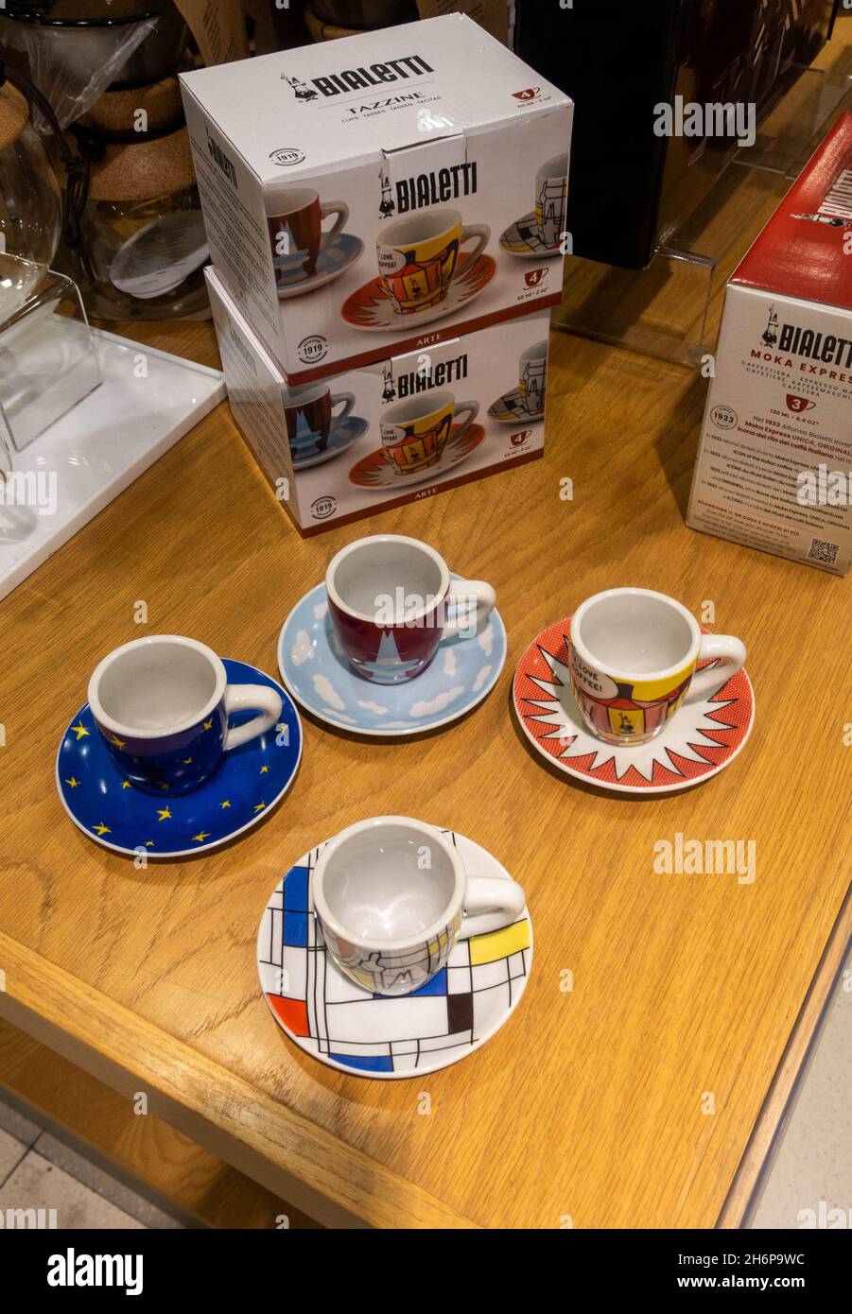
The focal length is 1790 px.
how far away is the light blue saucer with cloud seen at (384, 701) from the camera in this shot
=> 0.899 m
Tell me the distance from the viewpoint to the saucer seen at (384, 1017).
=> 0.788 m
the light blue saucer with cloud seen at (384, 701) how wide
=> 0.109 m
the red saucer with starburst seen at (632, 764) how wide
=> 0.113 m
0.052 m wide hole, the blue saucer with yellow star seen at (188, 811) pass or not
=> no
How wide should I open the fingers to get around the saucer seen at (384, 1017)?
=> 0.116 m
